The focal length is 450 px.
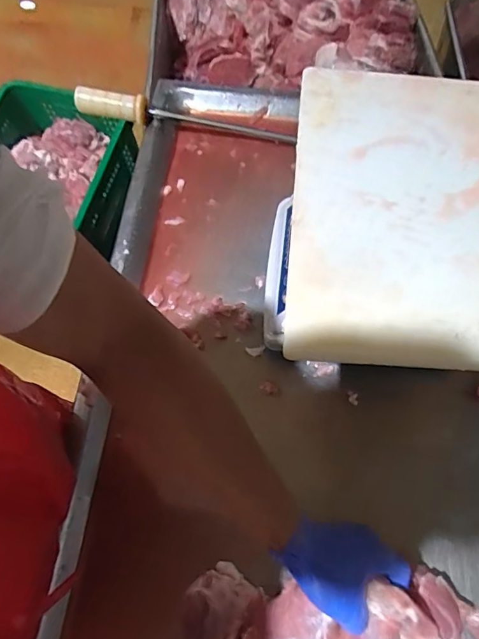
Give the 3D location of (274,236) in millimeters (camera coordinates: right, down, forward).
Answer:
(54, -108, 619)

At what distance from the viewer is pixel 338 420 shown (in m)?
0.552

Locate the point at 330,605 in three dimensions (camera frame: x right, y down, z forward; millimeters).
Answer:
(80, 247, 355)

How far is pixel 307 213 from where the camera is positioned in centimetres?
46.8

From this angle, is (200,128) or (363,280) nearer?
(363,280)

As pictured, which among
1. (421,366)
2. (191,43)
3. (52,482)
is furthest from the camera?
(191,43)

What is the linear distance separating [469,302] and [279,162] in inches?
17.20

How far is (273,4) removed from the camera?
1.211 meters

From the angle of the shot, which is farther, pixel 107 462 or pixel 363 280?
pixel 107 462

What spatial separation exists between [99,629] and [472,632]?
1.375ft

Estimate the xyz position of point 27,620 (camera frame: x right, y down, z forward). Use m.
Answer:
(-0.173, 0.253, 0.375)

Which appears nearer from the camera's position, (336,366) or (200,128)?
(336,366)

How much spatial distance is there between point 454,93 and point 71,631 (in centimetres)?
76.3

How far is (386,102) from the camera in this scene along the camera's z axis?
52.9 cm

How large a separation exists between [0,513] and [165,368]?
14.1 cm

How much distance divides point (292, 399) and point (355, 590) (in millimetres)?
247

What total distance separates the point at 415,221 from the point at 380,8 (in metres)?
0.911

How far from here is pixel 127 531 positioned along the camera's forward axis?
553mm

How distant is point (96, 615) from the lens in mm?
509

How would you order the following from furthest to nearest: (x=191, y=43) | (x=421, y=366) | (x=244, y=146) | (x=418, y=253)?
(x=191, y=43), (x=244, y=146), (x=418, y=253), (x=421, y=366)

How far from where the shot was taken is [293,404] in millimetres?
565

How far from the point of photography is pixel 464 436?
0.521m

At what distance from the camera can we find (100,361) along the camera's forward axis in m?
0.354
